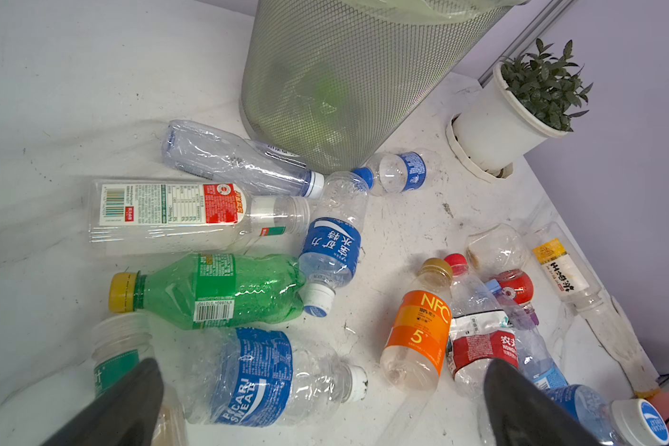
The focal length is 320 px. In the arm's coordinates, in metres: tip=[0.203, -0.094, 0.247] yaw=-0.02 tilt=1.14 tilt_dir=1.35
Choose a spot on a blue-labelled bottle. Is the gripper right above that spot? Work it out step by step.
Blue-labelled bottle: pixel (259, 379)
Spot straight below the gripper: (214, 422)
Gap right in the image ≈ 0.024 m
Gap up in the image ≈ 0.025 m
Image right, in the arm's axes = (cos(yaw), sin(yaw)) = (cos(-0.02), sin(-0.02)) = (1.000, -0.020)
Image up, in the arm's axes = (-sin(yaw), cos(yaw)) = (0.020, 1.000)
Move = gap right × image right + gap up × image up = 0.024 × (1.000, -0.020) + 0.025 × (0.020, 1.000) = (0.025, 0.025) m
Goal = tip + move = (0.203, -0.094) + (0.025, 0.025) = (0.228, -0.069) m
Length of the move = √(0.025² + 0.025²) = 0.035 m
Lined up (within 0.02 m)? 0.035 ≥ 0.02, so no
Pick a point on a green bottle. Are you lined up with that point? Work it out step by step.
Green bottle: pixel (224, 291)
Spot straight below the gripper: (214, 422)
Gap right in the image ≈ -0.013 m (as if seen from straight overhead; perspective puts the point's pixel right of the landing spot)
Gap up in the image ≈ 0.085 m
Image right, in the arm's axes = (cos(yaw), sin(yaw)) = (cos(-0.02), sin(-0.02)) = (1.000, -0.020)
Image up, in the arm's axes = (-sin(yaw), cos(yaw)) = (0.020, 1.000)
Move = gap right × image right + gap up × image up = -0.013 × (1.000, -0.020) + 0.085 × (0.020, 1.000) = (-0.011, 0.085) m
Goal = tip + move = (0.203, -0.094) + (-0.011, 0.085) = (0.192, -0.009) m
Length of the move = √((-0.011)² + 0.085²) = 0.086 m
Lined up (within 0.02 m)? 0.086 ≥ 0.02, so no
